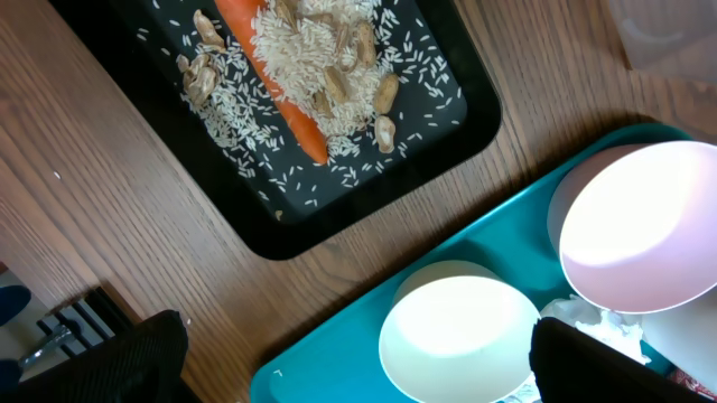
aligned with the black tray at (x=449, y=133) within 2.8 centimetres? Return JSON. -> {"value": false}
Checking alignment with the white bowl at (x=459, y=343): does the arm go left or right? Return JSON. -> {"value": "right"}
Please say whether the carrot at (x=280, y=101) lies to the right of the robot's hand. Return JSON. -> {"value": false}
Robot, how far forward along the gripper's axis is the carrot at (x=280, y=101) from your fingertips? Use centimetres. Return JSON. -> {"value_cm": 16.3}
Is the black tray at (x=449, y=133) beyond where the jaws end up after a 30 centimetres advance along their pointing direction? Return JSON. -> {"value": false}
